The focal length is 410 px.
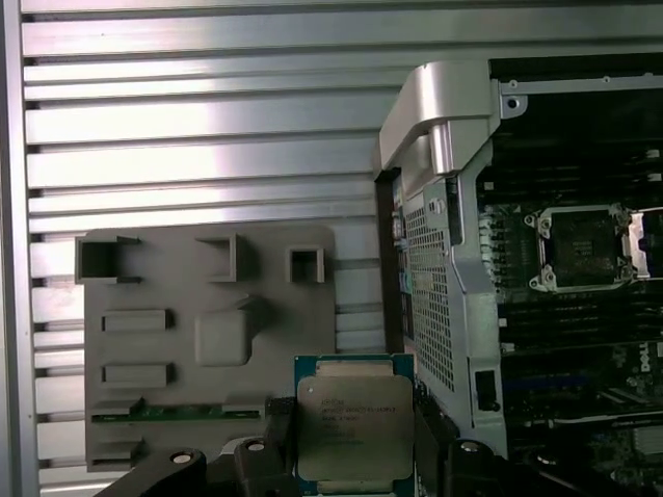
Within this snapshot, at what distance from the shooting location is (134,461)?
339mm

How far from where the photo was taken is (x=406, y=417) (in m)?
0.149

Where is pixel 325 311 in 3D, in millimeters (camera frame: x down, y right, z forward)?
(56, -5, 368)

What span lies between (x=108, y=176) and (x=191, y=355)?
17.7 centimetres

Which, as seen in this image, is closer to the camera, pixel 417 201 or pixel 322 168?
pixel 417 201

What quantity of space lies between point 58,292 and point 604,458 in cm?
50.7

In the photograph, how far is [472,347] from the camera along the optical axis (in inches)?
8.08

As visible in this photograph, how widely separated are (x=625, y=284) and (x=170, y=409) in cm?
41.1

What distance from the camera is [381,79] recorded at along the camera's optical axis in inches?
15.06

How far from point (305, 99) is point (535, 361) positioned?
310 millimetres

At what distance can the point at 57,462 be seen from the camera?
14.06 inches

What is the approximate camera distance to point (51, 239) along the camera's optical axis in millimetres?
366

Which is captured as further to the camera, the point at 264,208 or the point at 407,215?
the point at 264,208

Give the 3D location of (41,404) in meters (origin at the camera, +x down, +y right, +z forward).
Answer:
(0.139, -0.257, 0.358)

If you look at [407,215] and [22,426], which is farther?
[22,426]

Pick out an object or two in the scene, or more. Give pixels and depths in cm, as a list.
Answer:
- cpu [353, 422]: 14.9 cm

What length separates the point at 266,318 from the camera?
14.36 inches

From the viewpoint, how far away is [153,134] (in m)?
0.372
